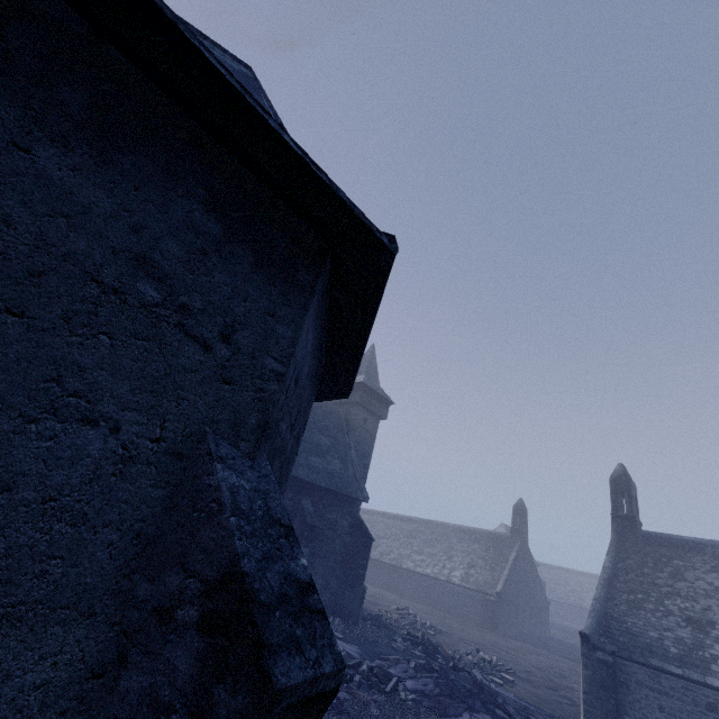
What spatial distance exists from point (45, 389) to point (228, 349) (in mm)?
1108

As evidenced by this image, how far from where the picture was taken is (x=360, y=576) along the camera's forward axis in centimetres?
2128

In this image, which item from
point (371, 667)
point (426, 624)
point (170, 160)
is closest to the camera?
point (170, 160)

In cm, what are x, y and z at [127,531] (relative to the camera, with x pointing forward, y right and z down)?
(216, -140, 104)

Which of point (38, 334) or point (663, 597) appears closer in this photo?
point (38, 334)

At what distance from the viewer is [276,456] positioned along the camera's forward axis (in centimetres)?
387

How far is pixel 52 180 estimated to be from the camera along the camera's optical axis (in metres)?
2.16

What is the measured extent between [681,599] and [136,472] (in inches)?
1000

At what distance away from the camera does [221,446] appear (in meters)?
2.58

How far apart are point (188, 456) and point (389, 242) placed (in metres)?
2.48

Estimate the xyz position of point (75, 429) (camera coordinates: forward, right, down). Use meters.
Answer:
(2.06, -1.63, 0.40)

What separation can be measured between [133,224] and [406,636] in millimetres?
25747

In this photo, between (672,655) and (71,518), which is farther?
(672,655)

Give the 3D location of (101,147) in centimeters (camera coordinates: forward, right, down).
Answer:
(238, -170, -140)

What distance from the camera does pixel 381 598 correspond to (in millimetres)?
35719

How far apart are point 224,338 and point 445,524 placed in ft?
168

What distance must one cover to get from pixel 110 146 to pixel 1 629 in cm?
282

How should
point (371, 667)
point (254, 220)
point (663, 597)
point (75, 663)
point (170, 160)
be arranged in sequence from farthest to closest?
point (663, 597)
point (371, 667)
point (254, 220)
point (170, 160)
point (75, 663)

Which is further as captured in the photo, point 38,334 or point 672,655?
point 672,655

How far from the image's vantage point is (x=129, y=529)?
217 centimetres

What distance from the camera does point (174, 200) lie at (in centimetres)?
267

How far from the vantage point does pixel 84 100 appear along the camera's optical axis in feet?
7.70

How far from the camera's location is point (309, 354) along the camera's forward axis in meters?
4.31
